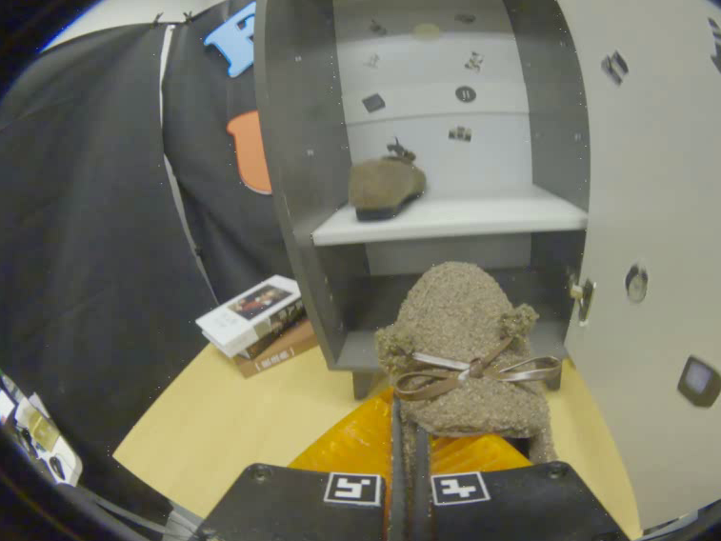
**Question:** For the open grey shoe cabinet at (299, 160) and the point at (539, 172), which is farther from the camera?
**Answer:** The point at (539, 172)

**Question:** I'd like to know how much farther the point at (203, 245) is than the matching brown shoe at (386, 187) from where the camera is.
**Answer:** 60.6 centimeters

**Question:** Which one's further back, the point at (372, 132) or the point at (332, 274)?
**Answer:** The point at (372, 132)

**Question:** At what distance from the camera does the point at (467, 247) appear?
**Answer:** 61.5 centimeters

